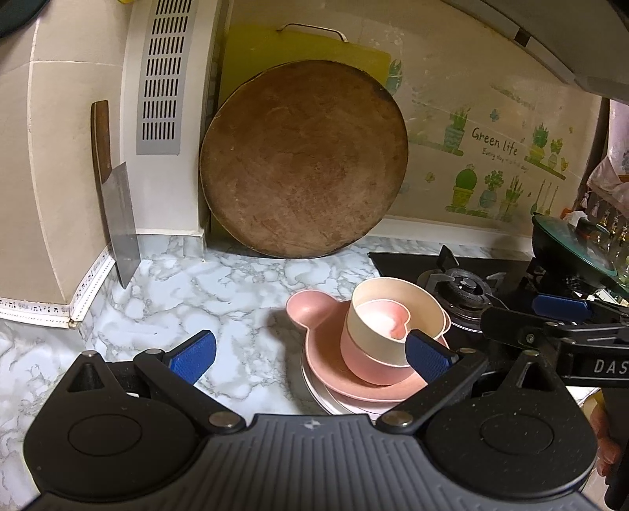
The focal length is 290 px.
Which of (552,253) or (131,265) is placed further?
(552,253)

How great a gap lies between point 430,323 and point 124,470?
1.128 ft

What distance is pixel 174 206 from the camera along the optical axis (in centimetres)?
48.4

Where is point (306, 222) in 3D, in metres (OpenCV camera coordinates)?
(-0.009, -0.074, 0.558)

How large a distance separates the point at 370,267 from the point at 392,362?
34.6cm

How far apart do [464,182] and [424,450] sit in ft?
2.735

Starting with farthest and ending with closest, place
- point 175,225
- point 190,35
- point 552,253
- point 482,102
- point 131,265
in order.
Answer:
point 482,102
point 552,253
point 175,225
point 131,265
point 190,35

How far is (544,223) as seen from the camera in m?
0.595

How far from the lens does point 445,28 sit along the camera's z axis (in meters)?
0.488

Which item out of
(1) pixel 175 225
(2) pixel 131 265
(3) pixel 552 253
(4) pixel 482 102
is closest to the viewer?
(2) pixel 131 265

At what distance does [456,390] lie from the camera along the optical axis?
0.070 metres

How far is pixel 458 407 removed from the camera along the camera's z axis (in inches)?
2.37

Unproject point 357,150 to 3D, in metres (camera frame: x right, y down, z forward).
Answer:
(0.083, -0.199, 0.496)

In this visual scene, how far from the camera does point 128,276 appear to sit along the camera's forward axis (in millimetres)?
445

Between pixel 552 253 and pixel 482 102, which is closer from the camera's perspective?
pixel 552 253

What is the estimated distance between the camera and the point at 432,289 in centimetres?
51.6

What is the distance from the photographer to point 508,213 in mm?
812

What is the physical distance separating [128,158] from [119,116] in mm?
80

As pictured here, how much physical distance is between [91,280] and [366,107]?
1.704 feet

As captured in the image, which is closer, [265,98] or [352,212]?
[265,98]

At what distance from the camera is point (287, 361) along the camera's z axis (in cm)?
37.7

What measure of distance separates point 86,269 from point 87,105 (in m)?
0.228

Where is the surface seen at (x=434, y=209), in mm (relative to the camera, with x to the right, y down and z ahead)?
(341, -144, 755)
